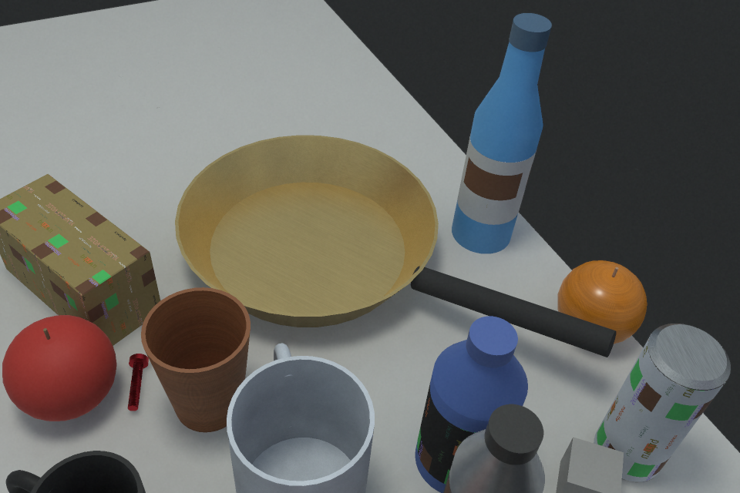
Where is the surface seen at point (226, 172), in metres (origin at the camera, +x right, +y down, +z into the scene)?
(-0.143, -0.073, 0.721)

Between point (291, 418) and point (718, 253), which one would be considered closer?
point (291, 418)

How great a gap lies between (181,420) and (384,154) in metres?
0.331

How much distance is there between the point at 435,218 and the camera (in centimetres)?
67.7

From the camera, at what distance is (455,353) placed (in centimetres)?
46.8

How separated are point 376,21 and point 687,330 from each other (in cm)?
190.6

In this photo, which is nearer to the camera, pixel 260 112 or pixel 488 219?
pixel 488 219

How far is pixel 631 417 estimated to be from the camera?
50.7cm

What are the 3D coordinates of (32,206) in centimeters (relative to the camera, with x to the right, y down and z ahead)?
(-28.3, -3.4, 61.0)

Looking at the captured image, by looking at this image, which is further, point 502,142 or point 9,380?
point 502,142

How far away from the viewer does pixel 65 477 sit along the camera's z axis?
445mm

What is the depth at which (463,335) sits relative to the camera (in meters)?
0.640

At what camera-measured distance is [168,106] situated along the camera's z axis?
84.6 cm

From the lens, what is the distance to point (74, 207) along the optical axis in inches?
24.10

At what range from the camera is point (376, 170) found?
0.743 metres

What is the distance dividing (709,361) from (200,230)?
0.443 metres

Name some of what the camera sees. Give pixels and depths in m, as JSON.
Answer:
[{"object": "cup", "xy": [197, 343], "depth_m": 0.564}, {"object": "box", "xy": [76, 258], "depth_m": 0.573}]

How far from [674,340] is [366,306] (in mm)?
236
